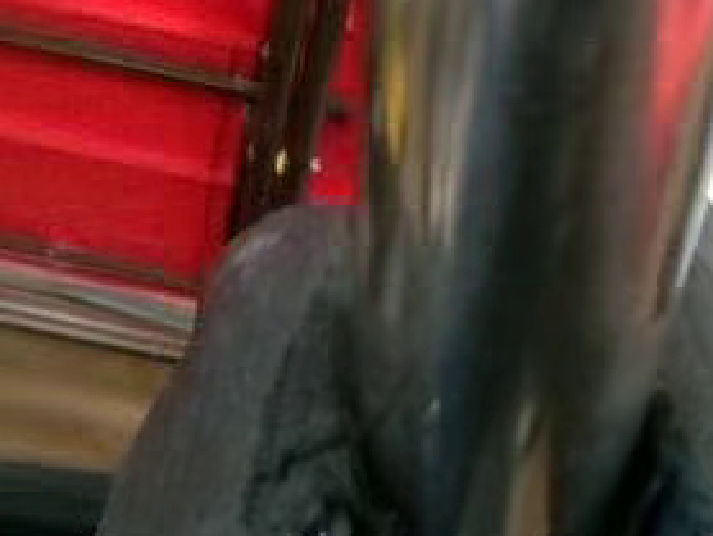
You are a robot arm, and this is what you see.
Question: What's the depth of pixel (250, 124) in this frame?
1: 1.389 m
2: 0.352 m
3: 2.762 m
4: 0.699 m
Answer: 4

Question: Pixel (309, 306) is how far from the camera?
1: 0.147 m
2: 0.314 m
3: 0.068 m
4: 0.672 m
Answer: 3

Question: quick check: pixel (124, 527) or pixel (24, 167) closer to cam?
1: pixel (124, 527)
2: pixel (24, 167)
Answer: 1

